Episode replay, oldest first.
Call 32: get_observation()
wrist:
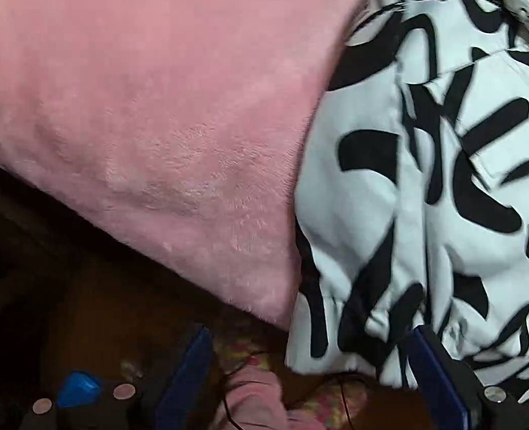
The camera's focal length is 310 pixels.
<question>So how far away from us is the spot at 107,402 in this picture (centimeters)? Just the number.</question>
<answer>6.2</answer>
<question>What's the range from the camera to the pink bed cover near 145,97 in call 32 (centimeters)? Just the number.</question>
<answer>15.4</answer>
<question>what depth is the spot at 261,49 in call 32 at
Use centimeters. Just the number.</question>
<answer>16.0</answer>
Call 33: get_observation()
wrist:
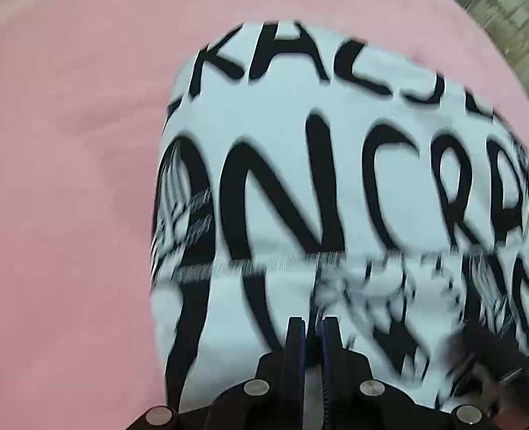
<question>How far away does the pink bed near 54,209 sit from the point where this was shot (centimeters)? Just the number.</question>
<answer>23.2</answer>
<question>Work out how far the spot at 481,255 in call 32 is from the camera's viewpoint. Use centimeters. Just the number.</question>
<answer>11.1</answer>
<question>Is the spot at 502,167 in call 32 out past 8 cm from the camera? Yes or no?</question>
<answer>yes</answer>
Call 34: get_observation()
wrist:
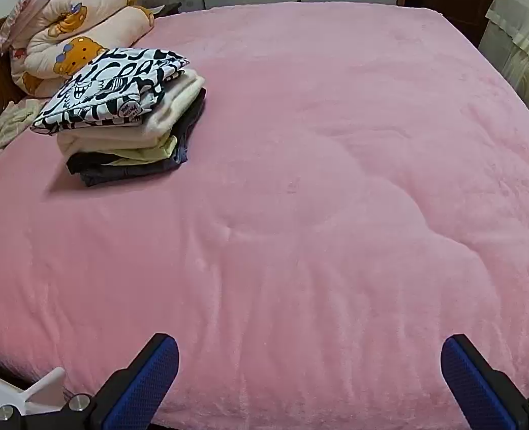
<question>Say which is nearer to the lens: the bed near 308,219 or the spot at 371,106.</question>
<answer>bed near 308,219</answer>
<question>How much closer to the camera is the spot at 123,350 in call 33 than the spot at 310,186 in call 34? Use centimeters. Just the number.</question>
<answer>40.2</answer>
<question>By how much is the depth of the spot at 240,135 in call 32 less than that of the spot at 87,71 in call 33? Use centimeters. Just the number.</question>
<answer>15.5</answer>
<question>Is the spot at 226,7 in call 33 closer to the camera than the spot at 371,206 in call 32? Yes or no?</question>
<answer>no</answer>
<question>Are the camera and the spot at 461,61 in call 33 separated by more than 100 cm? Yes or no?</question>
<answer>no</answer>
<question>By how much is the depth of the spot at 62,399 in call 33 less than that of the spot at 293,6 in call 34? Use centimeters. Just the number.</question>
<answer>120.2</answer>
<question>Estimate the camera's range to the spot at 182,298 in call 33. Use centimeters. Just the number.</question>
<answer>13.6</answer>
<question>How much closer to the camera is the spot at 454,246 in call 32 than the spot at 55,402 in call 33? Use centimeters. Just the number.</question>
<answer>5.1</answer>
